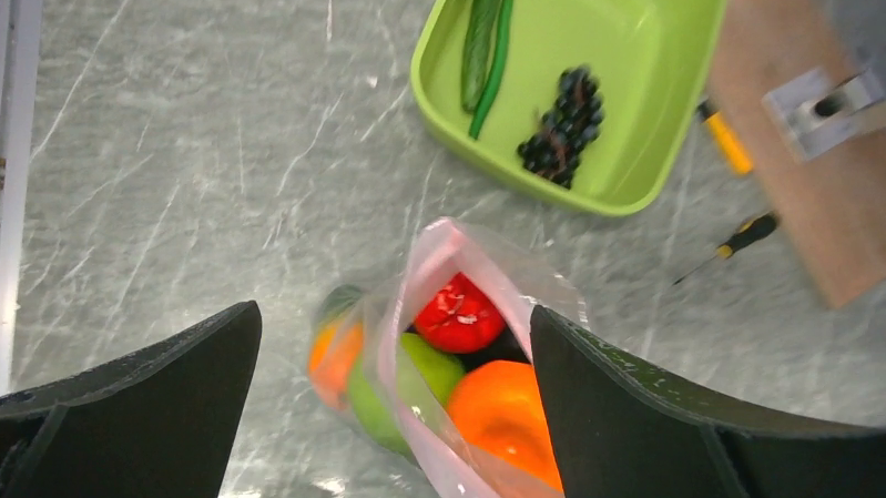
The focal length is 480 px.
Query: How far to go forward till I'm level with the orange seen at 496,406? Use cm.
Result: 2.1 cm.
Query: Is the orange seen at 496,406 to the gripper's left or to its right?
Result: Right.
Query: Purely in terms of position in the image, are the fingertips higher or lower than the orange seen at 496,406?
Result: Higher.
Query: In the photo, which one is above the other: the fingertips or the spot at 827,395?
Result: The fingertips.
